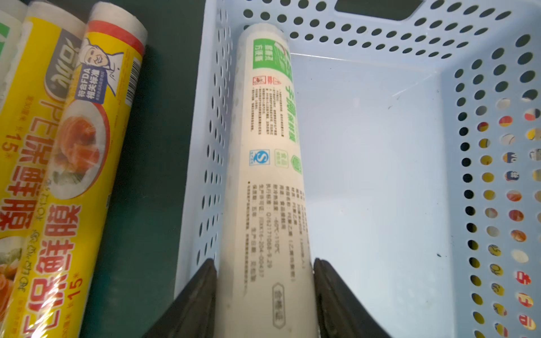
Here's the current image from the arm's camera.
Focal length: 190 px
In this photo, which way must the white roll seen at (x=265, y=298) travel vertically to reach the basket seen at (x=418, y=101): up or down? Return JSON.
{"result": "up"}
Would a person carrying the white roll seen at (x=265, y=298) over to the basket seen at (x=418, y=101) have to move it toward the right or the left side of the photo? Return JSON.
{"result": "right"}
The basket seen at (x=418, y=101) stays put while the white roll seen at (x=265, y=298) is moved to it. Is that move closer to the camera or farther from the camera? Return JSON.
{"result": "farther"}
